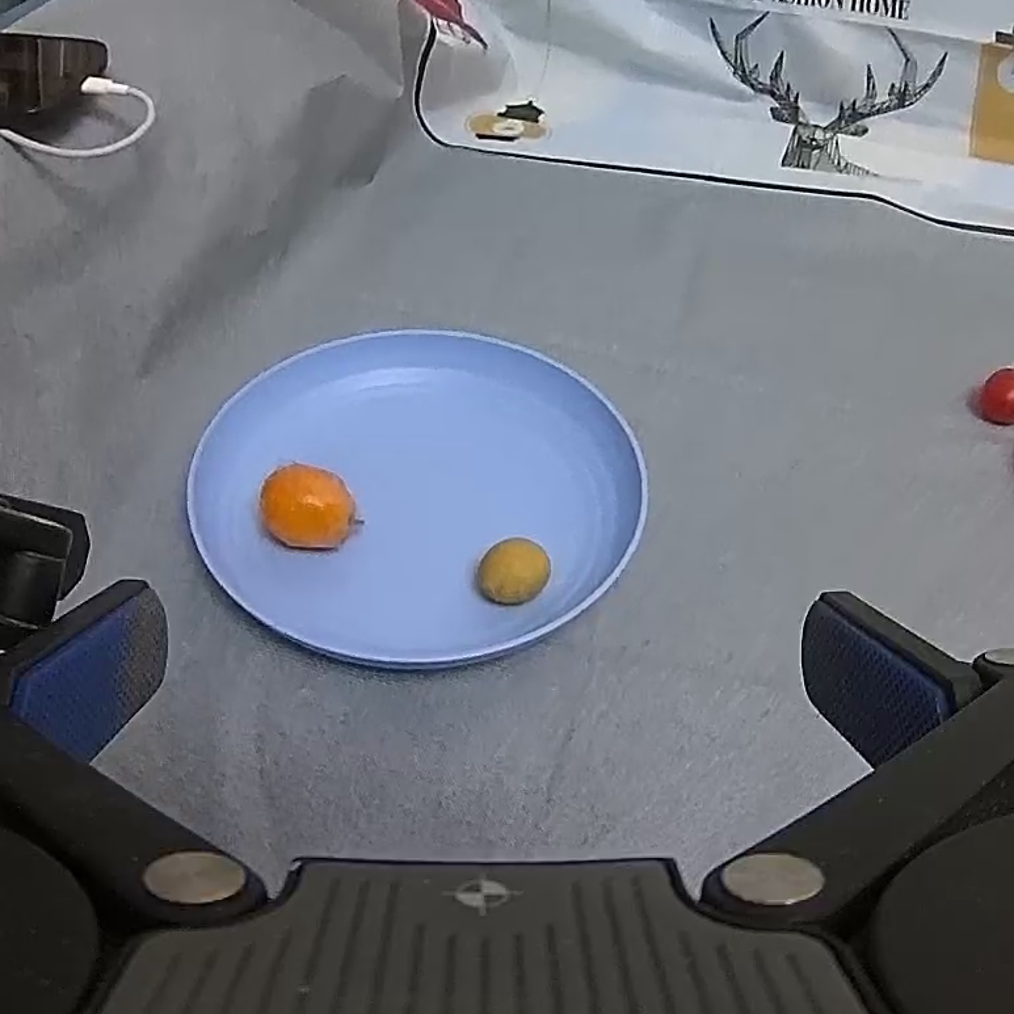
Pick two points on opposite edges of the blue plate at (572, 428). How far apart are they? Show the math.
Real size ≈ 19.8 cm
Edge pixels: (185, 501), (647, 501)
Apparent size = 647 - 185 = 462 px
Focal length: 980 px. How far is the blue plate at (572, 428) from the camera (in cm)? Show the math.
Distance from the camera = focal length * real size / apparent size = 980 * 19.8 / 462 = 42.0 cm
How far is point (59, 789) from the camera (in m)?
0.066
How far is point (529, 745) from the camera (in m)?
0.347
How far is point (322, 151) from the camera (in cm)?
58.3
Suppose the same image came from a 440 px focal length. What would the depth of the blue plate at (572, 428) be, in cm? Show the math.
Distance from the camera = focal length * real size / apparent size = 440 * 19.8 / 462 = 18.9 cm
